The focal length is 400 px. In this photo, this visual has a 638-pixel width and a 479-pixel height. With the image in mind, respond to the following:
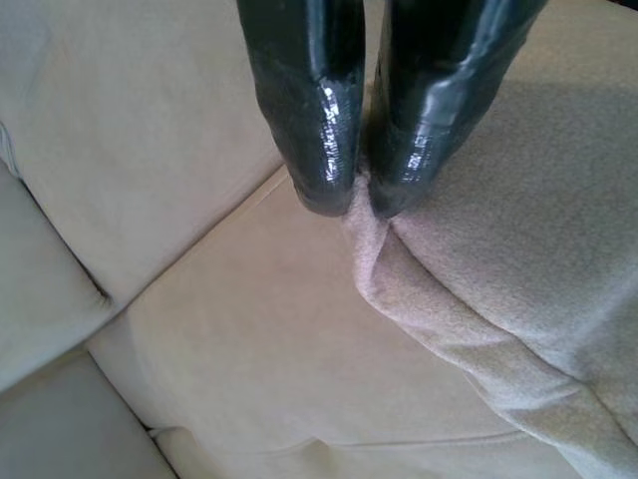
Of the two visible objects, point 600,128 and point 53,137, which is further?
point 53,137

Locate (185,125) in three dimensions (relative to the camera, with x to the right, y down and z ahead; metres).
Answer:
(-0.121, -0.110, 0.363)

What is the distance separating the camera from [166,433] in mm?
869

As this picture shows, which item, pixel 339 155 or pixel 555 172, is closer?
pixel 339 155

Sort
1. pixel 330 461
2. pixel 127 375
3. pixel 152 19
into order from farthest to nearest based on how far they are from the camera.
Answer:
pixel 127 375 → pixel 330 461 → pixel 152 19

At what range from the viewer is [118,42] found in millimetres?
357

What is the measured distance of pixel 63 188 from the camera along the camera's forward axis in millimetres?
561

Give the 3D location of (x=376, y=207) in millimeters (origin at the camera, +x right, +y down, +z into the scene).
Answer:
(13, -8, 86)

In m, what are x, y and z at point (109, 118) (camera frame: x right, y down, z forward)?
(-0.221, -0.135, 0.418)

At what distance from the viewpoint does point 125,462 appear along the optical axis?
0.905 m

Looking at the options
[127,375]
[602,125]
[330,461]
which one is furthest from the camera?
[127,375]

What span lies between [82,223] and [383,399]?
0.502m

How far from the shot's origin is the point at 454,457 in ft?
1.049

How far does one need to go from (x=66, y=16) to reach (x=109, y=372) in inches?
31.19

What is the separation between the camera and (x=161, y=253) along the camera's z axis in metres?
0.516

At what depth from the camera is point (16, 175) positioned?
63.9cm

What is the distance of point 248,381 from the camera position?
48.7 centimetres

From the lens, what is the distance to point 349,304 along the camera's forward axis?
1.068 ft

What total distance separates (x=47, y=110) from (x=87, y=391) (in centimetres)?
69.3

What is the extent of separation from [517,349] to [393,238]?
4.9 cm

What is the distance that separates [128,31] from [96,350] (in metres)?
0.783

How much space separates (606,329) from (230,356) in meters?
0.442

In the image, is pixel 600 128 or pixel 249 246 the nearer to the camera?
pixel 600 128
